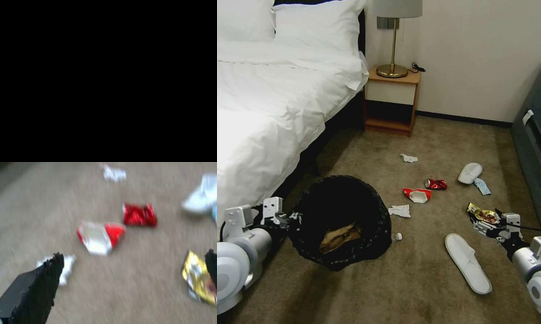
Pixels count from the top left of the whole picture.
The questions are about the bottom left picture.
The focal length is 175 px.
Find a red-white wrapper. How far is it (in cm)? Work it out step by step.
Location: (99, 236)
Edge pixels: (78, 237), (119, 240)
Size in pixels = sqrt((119 - 78)^2 + (240 - 237)^2) = 41 px
Actual size ≈ 13.0 cm
Depth = focal length * actual size / size in pixels = 175 * 13.0 / 41 = 55.5 cm
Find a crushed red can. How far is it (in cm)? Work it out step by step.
Location: (139, 215)
Edge pixels: (123, 214), (156, 215)
Size in pixels = sqrt((156 - 123)^2 + (215 - 214)^2) = 33 px
Actual size ≈ 10.8 cm
Depth = focal length * actual size / size in pixels = 175 * 10.8 / 33 = 57.3 cm
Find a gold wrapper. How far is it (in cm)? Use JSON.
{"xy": [199, 280], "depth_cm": 42.4}
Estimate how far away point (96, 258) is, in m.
0.531
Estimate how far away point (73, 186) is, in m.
0.781
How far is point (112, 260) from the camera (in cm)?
51.8
